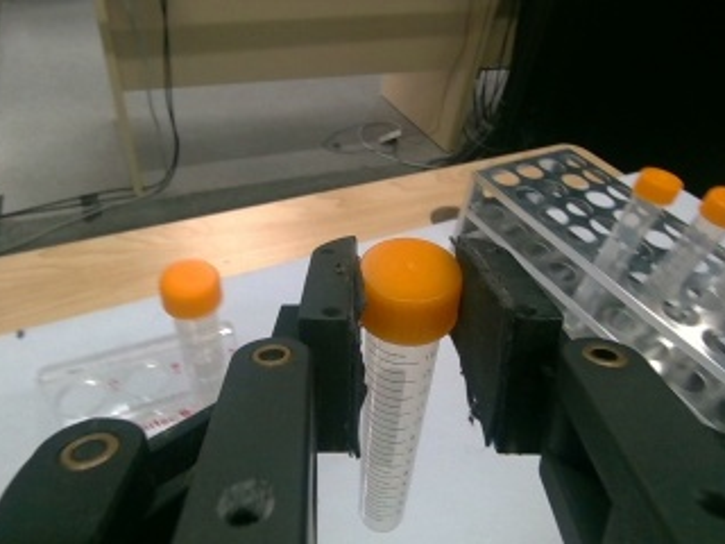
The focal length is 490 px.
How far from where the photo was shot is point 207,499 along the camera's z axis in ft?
0.15

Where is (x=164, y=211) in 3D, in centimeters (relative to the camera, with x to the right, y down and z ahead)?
(-60.5, -18.3, 149.1)

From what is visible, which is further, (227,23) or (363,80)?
(363,80)

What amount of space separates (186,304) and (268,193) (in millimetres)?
1502

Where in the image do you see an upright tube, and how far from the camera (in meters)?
(397, 384), 0.101 meters

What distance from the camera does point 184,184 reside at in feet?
5.27

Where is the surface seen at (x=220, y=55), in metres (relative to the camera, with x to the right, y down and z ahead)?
(-0.390, -0.595, 1.344)

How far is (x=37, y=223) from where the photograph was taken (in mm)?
1384

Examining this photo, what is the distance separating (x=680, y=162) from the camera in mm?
1092

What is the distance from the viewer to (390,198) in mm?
478

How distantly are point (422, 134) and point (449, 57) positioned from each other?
17.29 inches

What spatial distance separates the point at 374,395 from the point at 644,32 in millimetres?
1312

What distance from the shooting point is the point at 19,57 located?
222.7 centimetres

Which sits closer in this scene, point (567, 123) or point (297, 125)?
point (567, 123)

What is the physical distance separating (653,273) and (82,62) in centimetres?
264.9

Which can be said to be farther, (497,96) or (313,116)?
(313,116)

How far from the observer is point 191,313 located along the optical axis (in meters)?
0.17

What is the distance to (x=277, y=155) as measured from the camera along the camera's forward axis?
1815 mm
